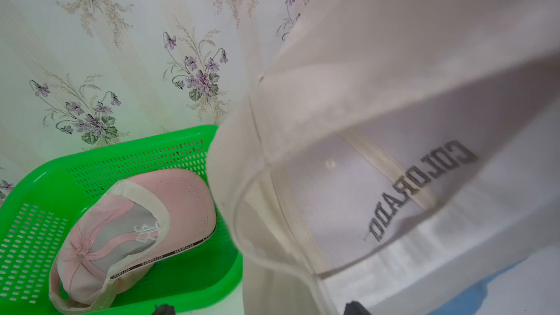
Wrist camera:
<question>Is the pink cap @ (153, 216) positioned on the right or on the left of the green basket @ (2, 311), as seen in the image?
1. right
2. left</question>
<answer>1. right</answer>
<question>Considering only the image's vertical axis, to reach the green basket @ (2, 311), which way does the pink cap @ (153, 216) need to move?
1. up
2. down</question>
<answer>2. down</answer>
